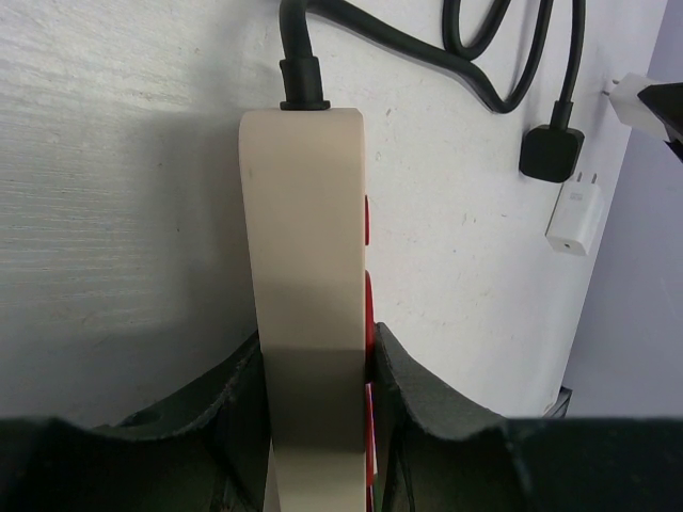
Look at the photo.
If you measured straight from the spot at 286,65 to the spot at 474,293 with a ruler, what would you get?
=> around 22.9 cm
Estimate the distance between the camera and the spot at 43,355.
=> around 9.9 cm
Is the spot at 112,43 in excess of 4 cm from the lens? (Y/N)
=> Y
From this vantage point, how far off is the spot at 428,44?
=> around 18.0 cm
